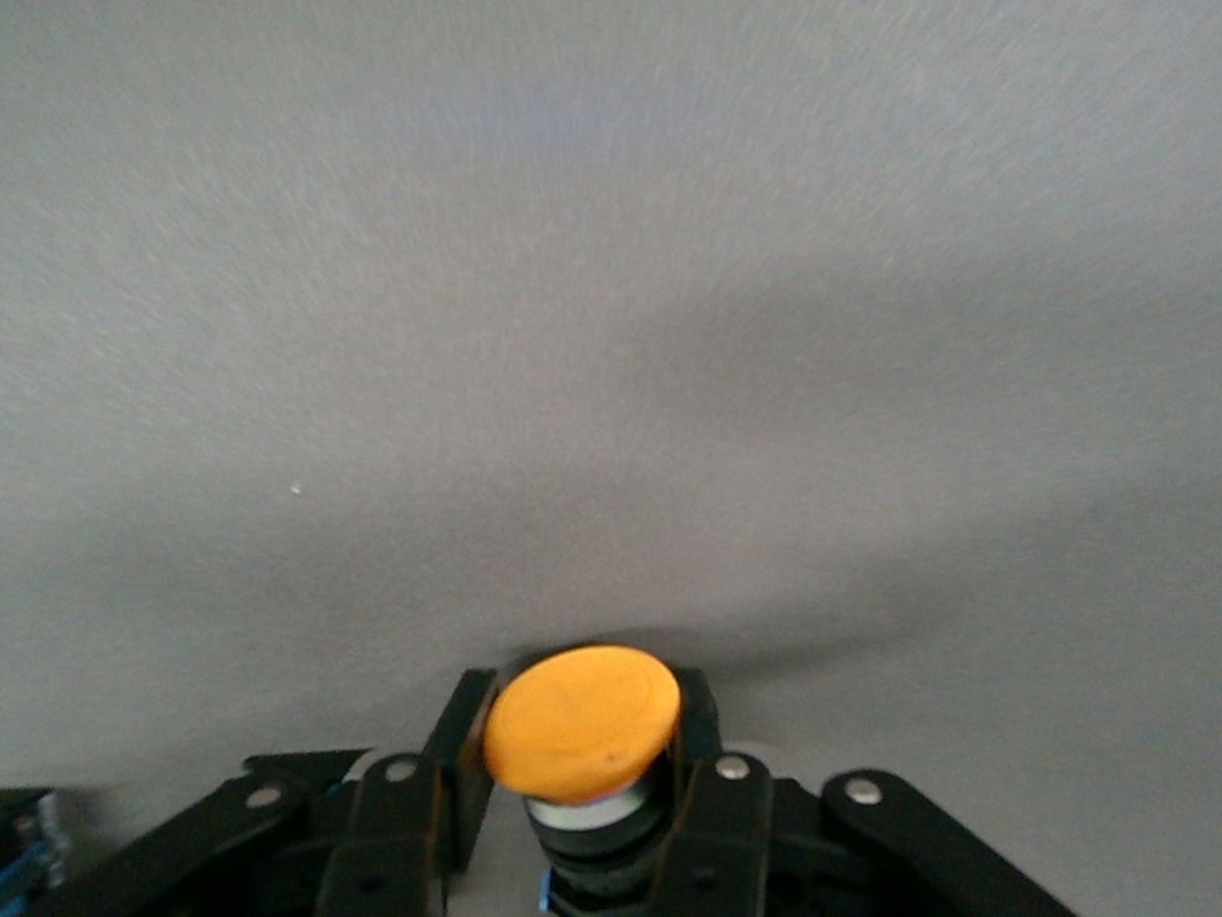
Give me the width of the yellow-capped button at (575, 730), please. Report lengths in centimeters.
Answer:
roughly 3.8 cm
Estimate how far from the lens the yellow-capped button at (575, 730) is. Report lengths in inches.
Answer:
Its depth is about 5.6 in.
